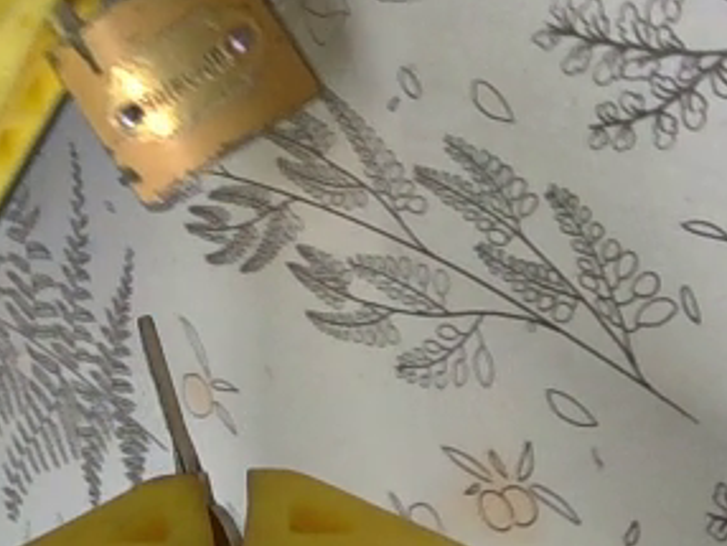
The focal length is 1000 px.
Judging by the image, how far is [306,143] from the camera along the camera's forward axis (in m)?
0.146

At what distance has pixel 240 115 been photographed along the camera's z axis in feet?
0.418

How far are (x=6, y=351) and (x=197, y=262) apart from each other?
8.4 cm

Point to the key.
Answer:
(171, 405)

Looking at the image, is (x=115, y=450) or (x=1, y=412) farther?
(x=1, y=412)

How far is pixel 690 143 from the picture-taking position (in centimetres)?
10.6

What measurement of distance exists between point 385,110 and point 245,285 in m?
0.042

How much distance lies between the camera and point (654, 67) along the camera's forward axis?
10.7 cm

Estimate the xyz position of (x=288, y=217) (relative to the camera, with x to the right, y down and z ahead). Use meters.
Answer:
(-0.012, -0.009, 0.152)

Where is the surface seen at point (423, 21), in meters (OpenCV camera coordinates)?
(0.008, -0.032, 0.128)

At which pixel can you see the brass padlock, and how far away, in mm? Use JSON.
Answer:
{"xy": [191, 69], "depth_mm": 125}

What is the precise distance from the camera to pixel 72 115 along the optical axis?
194 millimetres

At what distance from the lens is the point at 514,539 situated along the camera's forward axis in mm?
131

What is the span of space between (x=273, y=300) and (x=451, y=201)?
0.040 meters

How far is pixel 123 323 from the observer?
191mm

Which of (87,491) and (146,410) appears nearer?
(146,410)

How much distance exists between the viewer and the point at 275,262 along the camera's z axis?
15.6cm
